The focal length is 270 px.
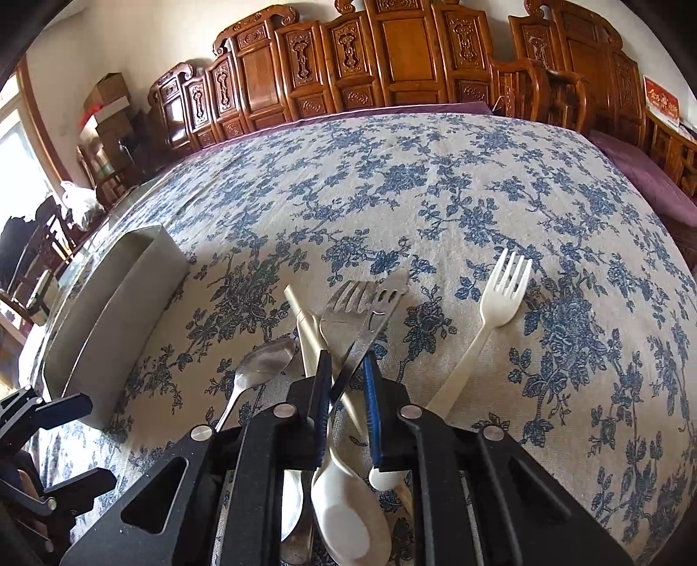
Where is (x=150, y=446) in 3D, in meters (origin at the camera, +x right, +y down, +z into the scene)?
(-0.138, 0.108, 0.128)

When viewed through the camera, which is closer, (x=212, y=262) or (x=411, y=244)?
(x=411, y=244)

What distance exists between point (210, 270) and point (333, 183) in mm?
159

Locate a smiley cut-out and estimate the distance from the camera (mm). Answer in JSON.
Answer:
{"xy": [384, 305], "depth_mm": 155}

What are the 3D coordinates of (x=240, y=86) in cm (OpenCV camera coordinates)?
(-54.1, -105.8, 98.1)

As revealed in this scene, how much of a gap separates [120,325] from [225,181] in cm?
30.5

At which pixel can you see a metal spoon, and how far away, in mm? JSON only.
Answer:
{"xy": [266, 357], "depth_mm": 155}

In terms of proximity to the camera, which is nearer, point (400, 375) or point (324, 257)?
point (400, 375)

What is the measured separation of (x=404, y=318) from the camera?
0.155 m

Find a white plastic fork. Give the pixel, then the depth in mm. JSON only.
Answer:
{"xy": [501, 296], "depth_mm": 143}

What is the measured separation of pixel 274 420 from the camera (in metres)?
0.070

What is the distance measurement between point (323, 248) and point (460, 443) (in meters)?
0.174

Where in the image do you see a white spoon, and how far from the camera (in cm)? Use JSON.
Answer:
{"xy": [349, 514], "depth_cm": 7.9}

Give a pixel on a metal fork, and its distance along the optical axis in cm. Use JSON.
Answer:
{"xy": [349, 301], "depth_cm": 16.3}

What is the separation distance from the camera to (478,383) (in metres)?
0.120

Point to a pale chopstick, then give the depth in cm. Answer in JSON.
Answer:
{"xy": [301, 322], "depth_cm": 15.7}

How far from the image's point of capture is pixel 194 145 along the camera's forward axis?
1270 mm

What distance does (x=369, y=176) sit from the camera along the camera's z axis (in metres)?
0.274

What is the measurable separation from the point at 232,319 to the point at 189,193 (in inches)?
14.64

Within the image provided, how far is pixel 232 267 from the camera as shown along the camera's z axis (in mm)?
224

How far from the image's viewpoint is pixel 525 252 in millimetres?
164

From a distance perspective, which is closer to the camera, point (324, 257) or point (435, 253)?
point (435, 253)

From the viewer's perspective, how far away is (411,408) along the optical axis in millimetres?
78
